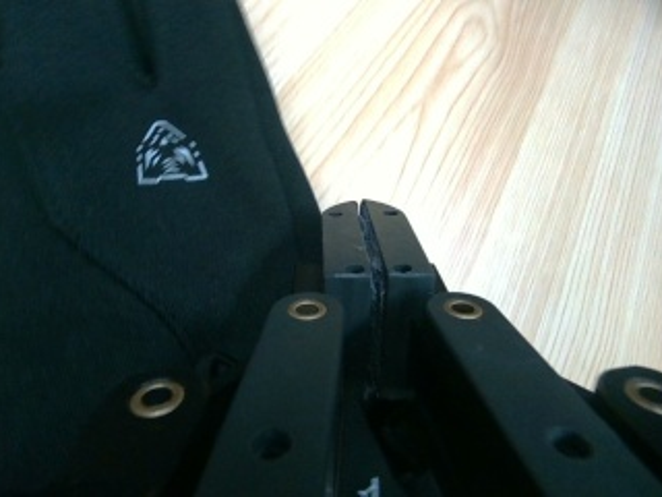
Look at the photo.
- Need to know the nearer one: point (x=56, y=160) or point (x=435, y=326).
A) point (x=56, y=160)
B) point (x=435, y=326)
- B)
- Need to know the nearer one: point (x=158, y=274) or point (x=261, y=377).
A) point (x=158, y=274)
B) point (x=261, y=377)
- B)
- Need to know the nearer one: point (x=522, y=384) or point (x=152, y=239).
A) point (x=152, y=239)
B) point (x=522, y=384)
- B)
- what is distance of point (x=238, y=166) to the camera
A) 0.11 metres
B) 0.17 metres
- A)
- Between point (x=522, y=384) and point (x=158, y=274), what's the distance?
A) 0.26 metres
B) 0.07 metres
C) 0.17 metres
D) 0.11 metres
- B)
- Can you estimate how far point (x=56, y=160) is from point (x=238, y=166)? No need to be exact.
- 0.04 metres
- If you stretched a string from point (x=152, y=239) straight to point (x=261, y=377), how long would it be?
A) 0.03 metres
B) 0.07 metres
C) 0.05 metres
D) 0.02 metres
- C)
